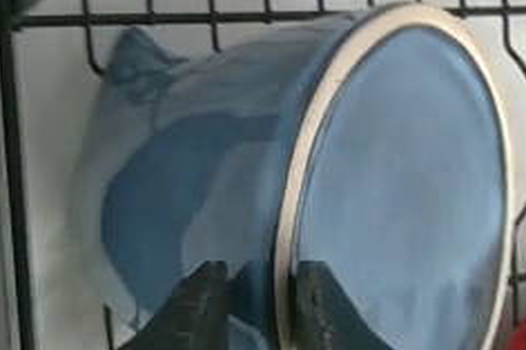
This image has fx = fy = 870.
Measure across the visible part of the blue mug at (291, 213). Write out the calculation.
Physical size ≈ 9.7 cm
Endpoints: (114, 312), (496, 100)
Size in pixels = sqrt((496 - 114)^2 + (312 - 100)^2) = 437 px
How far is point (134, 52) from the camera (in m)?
0.233
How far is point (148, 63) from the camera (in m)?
0.224
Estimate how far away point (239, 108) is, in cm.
15.5
